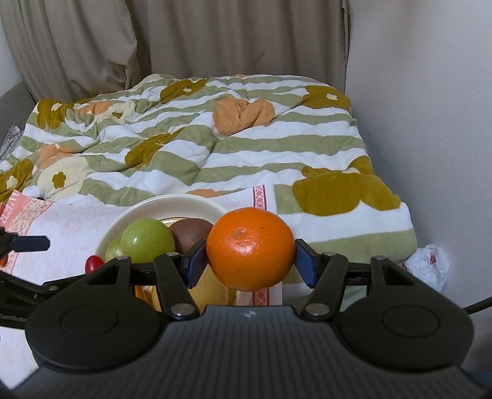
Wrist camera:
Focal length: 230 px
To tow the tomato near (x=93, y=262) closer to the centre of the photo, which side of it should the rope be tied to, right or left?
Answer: right
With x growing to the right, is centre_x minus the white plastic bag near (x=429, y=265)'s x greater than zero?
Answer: no
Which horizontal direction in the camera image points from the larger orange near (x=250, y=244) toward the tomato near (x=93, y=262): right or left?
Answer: left
